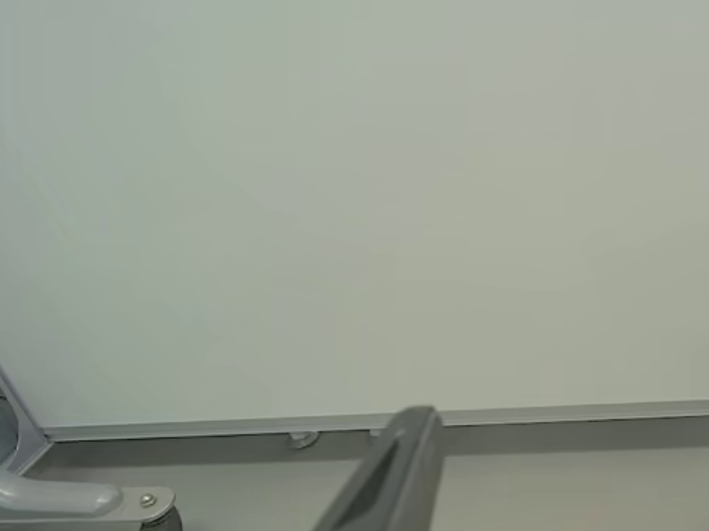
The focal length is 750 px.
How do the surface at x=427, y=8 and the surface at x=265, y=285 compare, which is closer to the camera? The surface at x=427, y=8, I think.
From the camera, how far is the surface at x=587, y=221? About 26.9 in from the camera.
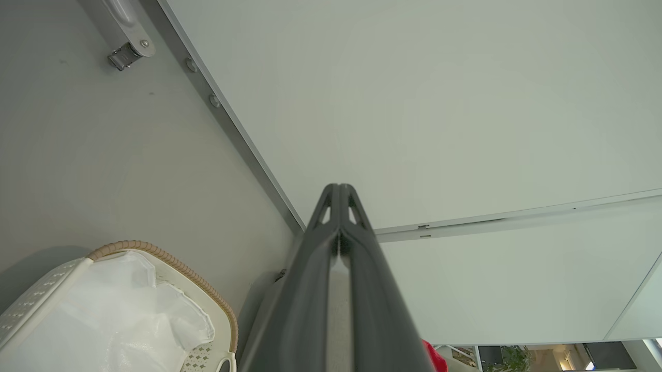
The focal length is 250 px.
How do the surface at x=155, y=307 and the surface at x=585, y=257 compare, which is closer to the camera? The surface at x=155, y=307, I think.
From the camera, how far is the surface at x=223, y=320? About 17.8 in from the camera.
